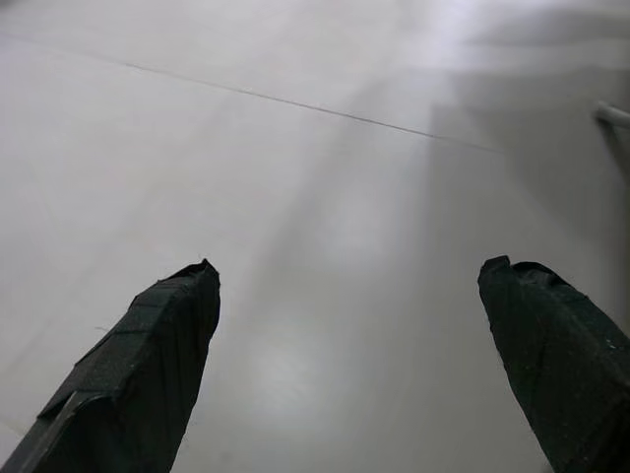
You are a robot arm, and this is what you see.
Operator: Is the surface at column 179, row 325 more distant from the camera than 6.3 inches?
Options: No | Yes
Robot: No
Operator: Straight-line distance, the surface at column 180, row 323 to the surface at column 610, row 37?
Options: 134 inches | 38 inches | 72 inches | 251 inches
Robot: 38 inches
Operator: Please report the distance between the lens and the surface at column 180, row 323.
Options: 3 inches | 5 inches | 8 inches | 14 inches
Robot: 3 inches
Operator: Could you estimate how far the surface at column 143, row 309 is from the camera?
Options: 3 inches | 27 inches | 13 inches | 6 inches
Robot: 3 inches
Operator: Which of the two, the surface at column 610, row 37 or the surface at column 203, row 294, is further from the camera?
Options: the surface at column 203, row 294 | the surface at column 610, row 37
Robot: the surface at column 610, row 37
